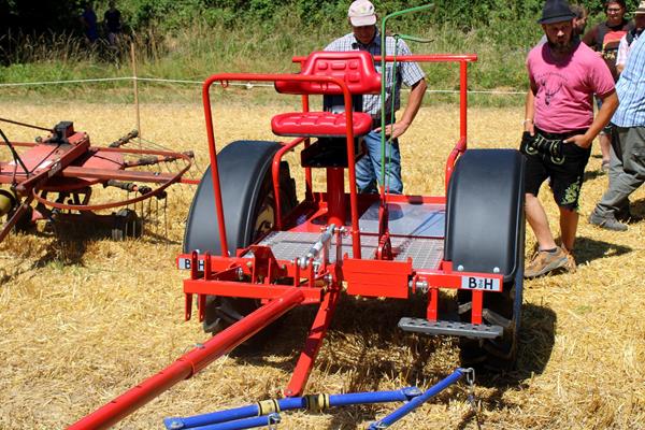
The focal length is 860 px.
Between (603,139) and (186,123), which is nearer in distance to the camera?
(603,139)

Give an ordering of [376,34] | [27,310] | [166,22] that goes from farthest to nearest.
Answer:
[166,22], [376,34], [27,310]

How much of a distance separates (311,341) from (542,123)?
2562 mm

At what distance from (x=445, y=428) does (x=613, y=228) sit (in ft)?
11.7

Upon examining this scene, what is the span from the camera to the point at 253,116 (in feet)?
42.1

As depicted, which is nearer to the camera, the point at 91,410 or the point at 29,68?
the point at 91,410

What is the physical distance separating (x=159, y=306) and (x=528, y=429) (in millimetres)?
2338

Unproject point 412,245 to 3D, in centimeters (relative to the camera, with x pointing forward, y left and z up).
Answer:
(441, -46, -16)

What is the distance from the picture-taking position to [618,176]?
6.75m

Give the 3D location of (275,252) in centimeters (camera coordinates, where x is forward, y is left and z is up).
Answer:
(429, 23, -18)

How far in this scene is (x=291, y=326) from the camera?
4.81 meters

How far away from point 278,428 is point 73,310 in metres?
1.90

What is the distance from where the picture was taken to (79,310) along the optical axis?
5078 millimetres

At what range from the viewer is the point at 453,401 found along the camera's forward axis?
3889 millimetres

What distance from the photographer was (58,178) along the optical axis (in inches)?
234

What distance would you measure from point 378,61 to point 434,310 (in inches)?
80.2

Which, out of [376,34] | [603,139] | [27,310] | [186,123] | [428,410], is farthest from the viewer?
[186,123]

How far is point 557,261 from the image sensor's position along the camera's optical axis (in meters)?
5.51

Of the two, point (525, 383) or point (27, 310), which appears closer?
point (525, 383)

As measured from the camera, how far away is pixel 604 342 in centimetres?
453

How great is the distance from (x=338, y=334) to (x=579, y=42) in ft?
7.51

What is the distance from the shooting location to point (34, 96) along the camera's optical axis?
14.9m

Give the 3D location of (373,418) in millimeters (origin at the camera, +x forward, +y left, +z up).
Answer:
(3758, -222, -885)
